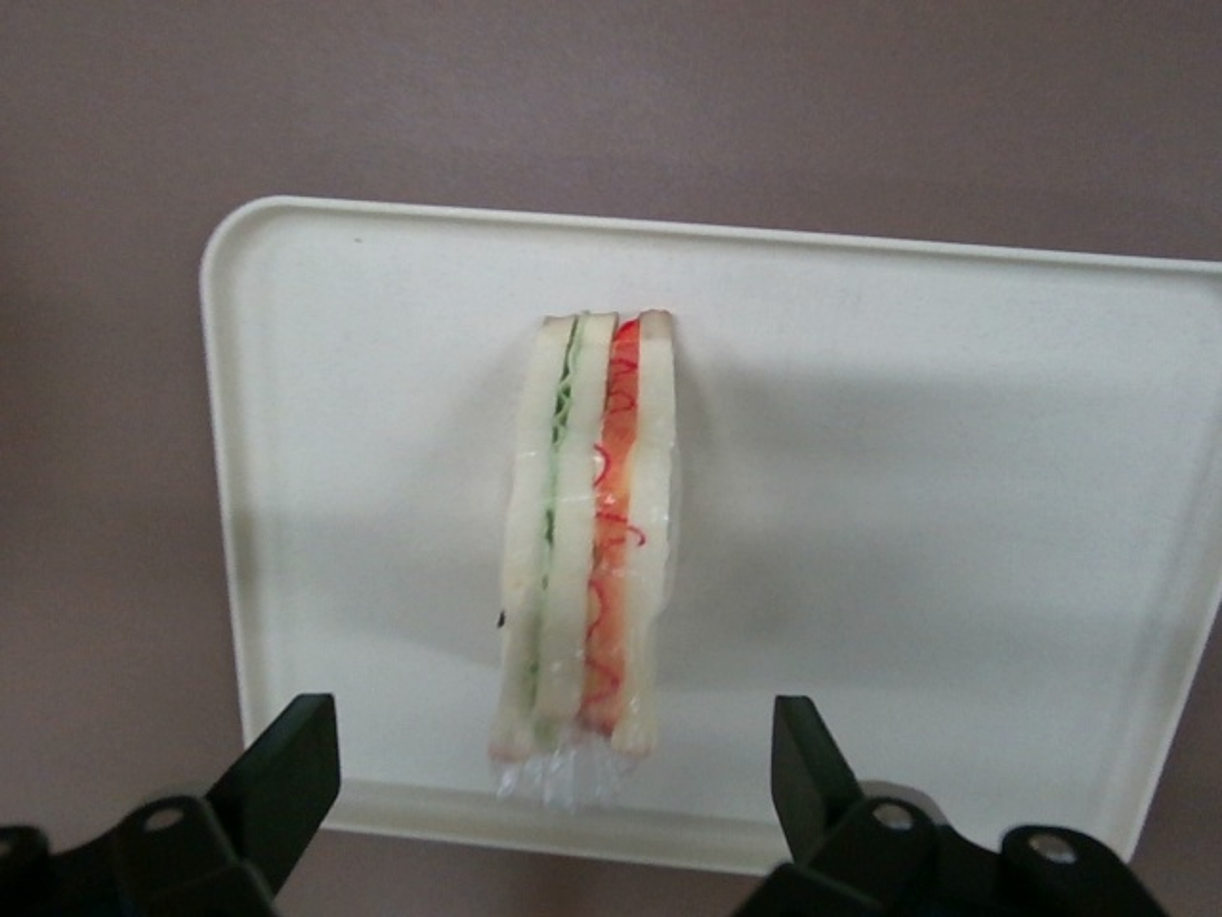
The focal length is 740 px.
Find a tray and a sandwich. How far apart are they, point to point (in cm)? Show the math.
Tray: pixel (955, 574), depth ≈ 28.4 cm
Sandwich: pixel (589, 535), depth ≈ 21.5 cm
Gap across the image ≈ 14.0 cm
Depth gap = 28.4 - 21.5 = 6.9 cm
Straight-line distance = sqrt(gap across the image^2 + depth gap^2) = sqrt(14.0^2 + 6.9^2) = 15.6 cm
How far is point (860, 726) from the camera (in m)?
0.306
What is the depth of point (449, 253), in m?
0.263
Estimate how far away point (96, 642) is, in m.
0.323
